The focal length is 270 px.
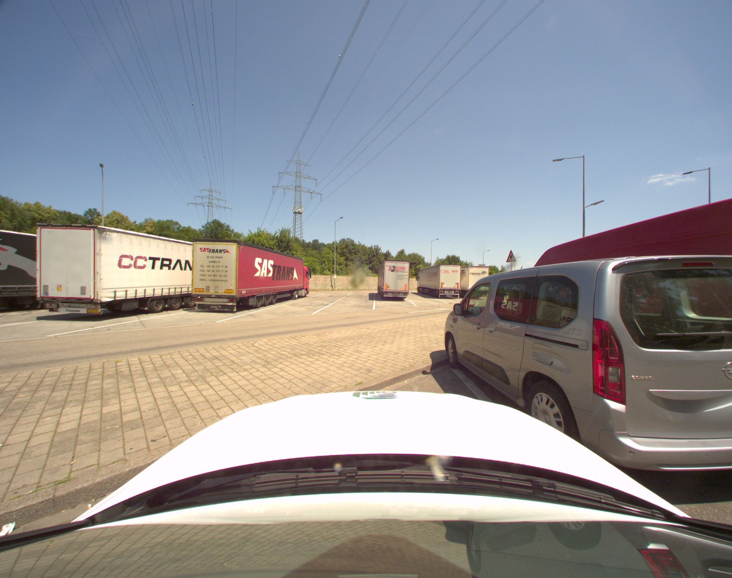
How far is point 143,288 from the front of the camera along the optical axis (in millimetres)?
13692

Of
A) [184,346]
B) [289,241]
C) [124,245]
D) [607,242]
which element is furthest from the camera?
[289,241]

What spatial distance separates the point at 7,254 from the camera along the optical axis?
1332 centimetres

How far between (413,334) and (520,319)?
5.13 m

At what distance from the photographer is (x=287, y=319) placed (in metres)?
13.4

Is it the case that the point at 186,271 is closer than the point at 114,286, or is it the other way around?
the point at 114,286

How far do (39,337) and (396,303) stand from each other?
20.2 meters

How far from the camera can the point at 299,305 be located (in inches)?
815

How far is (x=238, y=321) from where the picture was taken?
12545mm

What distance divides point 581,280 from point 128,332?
1267 centimetres

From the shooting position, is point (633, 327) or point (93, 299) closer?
point (633, 327)

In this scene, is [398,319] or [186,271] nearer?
[398,319]

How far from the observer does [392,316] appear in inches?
557

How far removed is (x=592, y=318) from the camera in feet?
6.90

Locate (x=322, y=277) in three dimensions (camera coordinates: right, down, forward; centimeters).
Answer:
(-841, -168, 4759)

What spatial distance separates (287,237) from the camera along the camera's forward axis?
45440mm

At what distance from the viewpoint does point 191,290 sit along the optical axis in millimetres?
17234

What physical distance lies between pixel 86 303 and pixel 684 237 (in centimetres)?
1988

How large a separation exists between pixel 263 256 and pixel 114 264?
7.73 meters

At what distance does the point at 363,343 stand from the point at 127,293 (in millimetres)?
12786

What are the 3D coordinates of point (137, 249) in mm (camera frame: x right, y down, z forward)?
(-11311, -1810, 13233)

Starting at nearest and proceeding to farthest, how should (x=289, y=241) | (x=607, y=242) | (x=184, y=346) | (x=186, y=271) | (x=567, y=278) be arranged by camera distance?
(x=567, y=278) → (x=607, y=242) → (x=184, y=346) → (x=186, y=271) → (x=289, y=241)

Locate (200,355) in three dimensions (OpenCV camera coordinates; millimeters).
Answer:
(-3457, 1357, 5550)
